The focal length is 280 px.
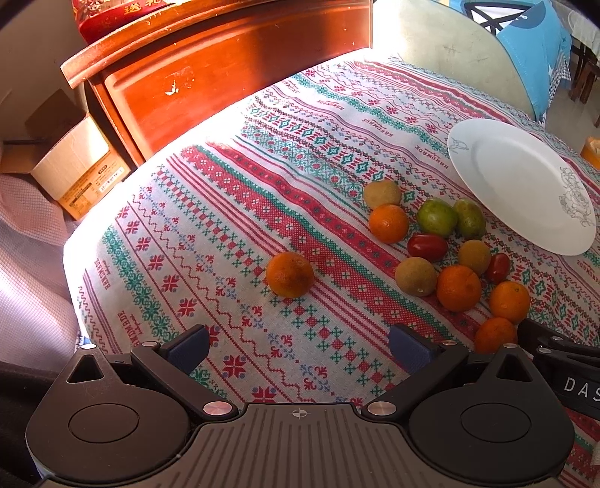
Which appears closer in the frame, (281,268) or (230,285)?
(281,268)

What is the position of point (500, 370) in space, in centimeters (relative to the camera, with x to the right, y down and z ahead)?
(6.5, 3.6, 6.9)

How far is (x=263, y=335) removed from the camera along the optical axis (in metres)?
0.177

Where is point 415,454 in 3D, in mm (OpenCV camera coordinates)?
(23, 40, 44)

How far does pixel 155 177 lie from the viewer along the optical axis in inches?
10.15

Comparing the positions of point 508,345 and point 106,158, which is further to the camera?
point 106,158

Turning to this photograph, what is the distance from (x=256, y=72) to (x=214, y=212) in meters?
0.209

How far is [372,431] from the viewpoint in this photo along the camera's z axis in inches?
2.08

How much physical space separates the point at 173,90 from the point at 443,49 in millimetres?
409

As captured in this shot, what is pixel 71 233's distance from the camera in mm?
338

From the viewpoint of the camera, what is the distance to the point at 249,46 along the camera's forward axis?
263 millimetres

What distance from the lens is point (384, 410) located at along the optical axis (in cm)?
6.0

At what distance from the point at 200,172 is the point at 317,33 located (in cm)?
27.2

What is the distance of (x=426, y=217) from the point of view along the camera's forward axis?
19.0 centimetres

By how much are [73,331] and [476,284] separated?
47.8 centimetres

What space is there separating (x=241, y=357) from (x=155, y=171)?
216mm

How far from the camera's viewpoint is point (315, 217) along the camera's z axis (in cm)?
22.1

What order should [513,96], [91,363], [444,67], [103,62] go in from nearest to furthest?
[91,363] < [103,62] < [513,96] < [444,67]

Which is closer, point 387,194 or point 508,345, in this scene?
point 508,345

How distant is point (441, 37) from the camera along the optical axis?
299mm

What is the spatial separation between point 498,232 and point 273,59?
331mm

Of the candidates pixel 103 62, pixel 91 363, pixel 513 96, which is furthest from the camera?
pixel 513 96

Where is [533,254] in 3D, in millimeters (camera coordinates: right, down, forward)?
(201, -5, 181)
